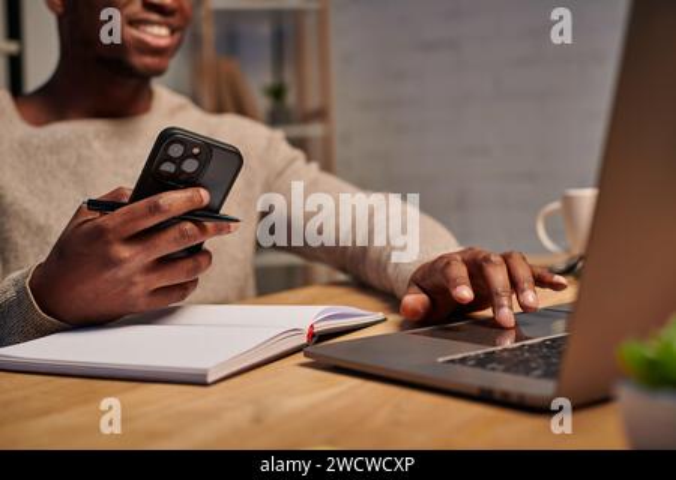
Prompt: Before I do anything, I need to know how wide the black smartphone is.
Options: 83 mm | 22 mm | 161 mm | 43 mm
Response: 83 mm

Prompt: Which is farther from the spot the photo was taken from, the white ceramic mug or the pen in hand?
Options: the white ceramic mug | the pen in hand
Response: the white ceramic mug

